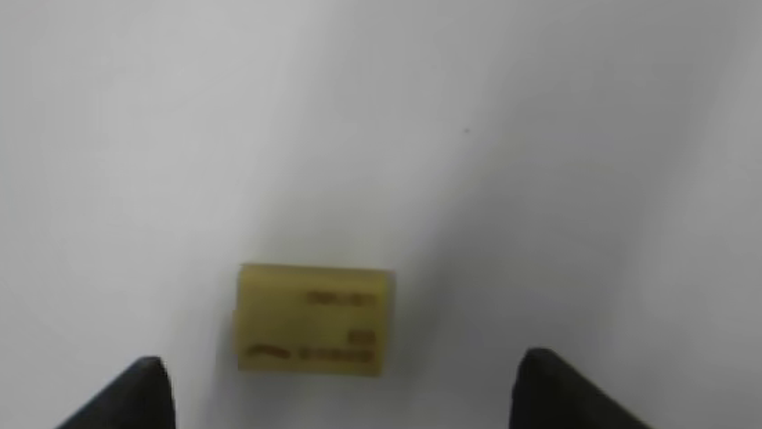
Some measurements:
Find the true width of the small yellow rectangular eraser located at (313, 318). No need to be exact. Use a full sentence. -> For the small yellow rectangular eraser located at (313, 318), the width is 2 centimeters.
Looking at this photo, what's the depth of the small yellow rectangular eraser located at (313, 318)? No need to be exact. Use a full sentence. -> In camera coordinates, the small yellow rectangular eraser located at (313, 318) has a depth of 14 centimeters.
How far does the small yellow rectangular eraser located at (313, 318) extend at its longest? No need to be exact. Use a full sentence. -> Physically, the small yellow rectangular eraser located at (313, 318) is about 3 centimeters in length.
